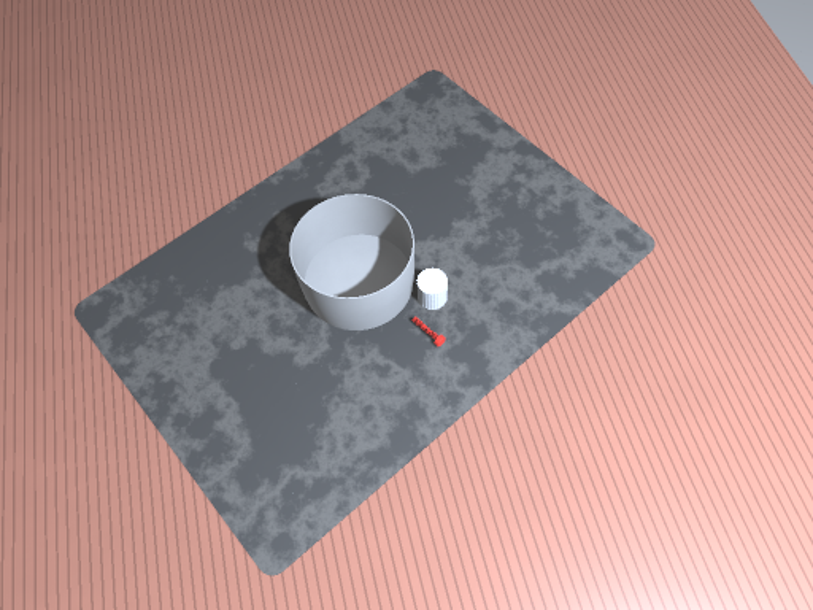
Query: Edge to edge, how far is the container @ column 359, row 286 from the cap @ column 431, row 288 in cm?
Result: 0.5 centimetres.
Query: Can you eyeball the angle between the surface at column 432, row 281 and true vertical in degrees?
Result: 90°.
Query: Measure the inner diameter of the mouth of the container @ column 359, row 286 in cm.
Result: 11.4 centimetres.
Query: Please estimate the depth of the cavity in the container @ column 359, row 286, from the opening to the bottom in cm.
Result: 6.4 centimetres.
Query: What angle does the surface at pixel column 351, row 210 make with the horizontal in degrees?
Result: 89°.
